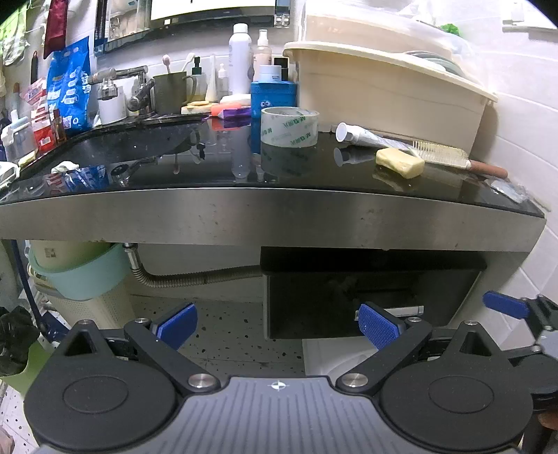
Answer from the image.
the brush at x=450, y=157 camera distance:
13.1 inches
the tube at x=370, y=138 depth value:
13.6 inches
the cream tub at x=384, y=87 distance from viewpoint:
13.8 inches
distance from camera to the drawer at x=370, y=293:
16.8 inches
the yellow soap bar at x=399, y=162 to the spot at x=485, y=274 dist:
14.7 inches
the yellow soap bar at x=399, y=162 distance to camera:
10.7 inches
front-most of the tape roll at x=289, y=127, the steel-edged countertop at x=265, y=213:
The steel-edged countertop
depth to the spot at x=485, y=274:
16.7 inches
